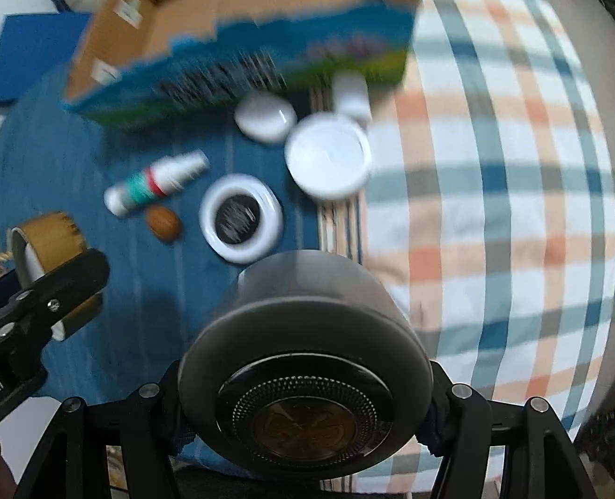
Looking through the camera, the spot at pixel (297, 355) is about 0.06 m away.
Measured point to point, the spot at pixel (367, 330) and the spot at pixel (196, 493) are 0.35 m apart.
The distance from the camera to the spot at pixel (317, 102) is 0.24 m.
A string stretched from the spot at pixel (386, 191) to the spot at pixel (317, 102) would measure 0.10 m.
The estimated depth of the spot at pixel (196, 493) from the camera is 0.23 m.
